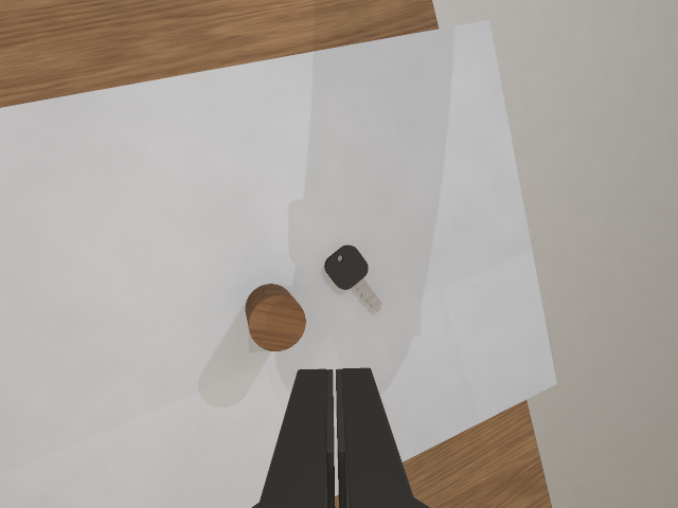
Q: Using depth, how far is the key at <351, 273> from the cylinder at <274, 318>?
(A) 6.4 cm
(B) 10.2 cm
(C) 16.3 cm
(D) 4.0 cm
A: (A)
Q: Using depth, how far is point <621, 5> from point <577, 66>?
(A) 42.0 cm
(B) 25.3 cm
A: (B)
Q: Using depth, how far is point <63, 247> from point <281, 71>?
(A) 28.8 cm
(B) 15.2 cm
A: (B)
